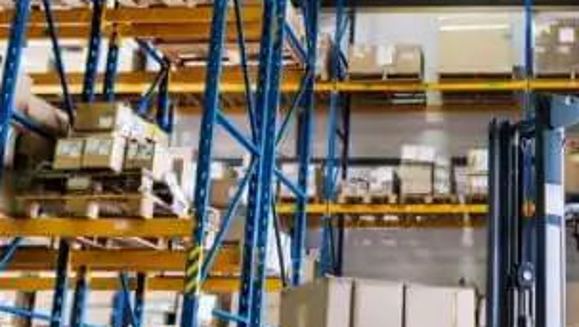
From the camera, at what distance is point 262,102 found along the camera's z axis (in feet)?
24.6

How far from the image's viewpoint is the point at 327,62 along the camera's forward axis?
1279 cm

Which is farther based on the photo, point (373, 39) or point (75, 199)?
point (373, 39)

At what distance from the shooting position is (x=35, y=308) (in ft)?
43.9

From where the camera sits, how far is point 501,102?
13.0 m

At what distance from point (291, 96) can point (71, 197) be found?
7.01 m

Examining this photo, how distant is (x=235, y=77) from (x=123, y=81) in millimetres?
1436

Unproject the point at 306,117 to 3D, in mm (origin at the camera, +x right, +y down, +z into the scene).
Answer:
(222, -529, 9893)

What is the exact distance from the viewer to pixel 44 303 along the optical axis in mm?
13816

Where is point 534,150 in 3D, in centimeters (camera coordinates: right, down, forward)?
(161, -9, 536)

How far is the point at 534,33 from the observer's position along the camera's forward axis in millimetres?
12234

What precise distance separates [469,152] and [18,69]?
23.5 ft

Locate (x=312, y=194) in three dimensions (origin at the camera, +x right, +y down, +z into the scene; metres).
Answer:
(0.36, 0.45, 12.31)

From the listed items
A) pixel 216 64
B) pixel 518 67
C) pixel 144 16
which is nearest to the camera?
pixel 216 64

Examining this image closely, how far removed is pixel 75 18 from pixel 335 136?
510 centimetres

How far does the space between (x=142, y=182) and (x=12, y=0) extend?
3076 mm

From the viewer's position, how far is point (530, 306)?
494cm

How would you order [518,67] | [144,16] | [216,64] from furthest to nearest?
[518,67]
[144,16]
[216,64]

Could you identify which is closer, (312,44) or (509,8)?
(312,44)

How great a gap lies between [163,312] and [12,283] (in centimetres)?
213

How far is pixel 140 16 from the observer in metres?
8.18

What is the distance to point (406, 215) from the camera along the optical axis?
12.5 meters
